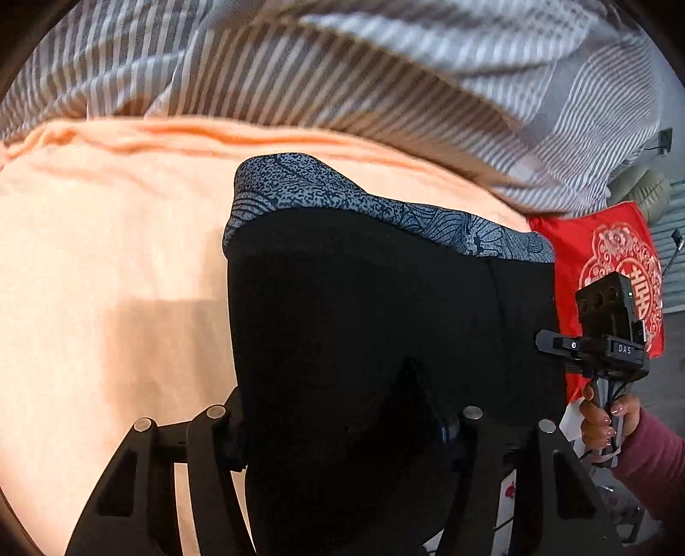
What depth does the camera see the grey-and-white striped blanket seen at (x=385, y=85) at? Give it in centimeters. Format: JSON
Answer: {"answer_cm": 17.3}
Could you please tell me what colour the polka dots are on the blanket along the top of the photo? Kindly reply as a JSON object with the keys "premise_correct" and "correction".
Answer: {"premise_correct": false, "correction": "The blanket along the top has grey and white stripes, not polka dots."}
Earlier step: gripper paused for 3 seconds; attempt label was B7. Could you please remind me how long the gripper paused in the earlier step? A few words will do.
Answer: 3 seconds
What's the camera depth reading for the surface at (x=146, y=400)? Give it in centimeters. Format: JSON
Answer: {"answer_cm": 14.1}
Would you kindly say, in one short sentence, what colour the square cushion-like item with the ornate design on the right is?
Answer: It is red with a pale ornate design.
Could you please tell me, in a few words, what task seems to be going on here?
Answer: Handling or folding a black garment
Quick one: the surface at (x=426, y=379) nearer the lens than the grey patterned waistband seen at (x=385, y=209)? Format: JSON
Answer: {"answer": true}
